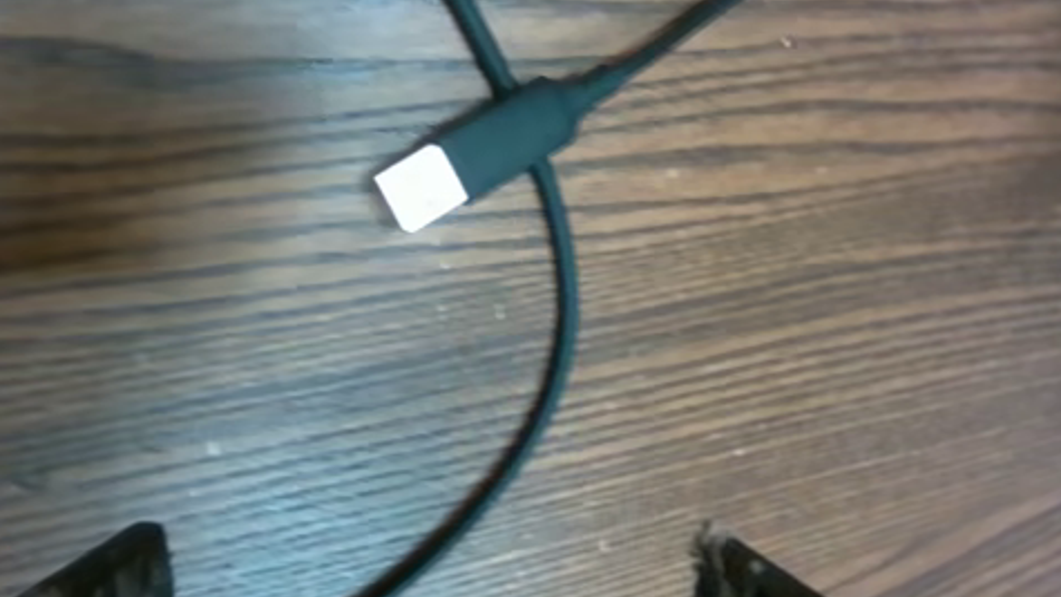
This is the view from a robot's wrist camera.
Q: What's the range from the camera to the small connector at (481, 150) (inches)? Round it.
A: 5 inches
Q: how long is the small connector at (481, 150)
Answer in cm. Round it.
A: 4 centimetres
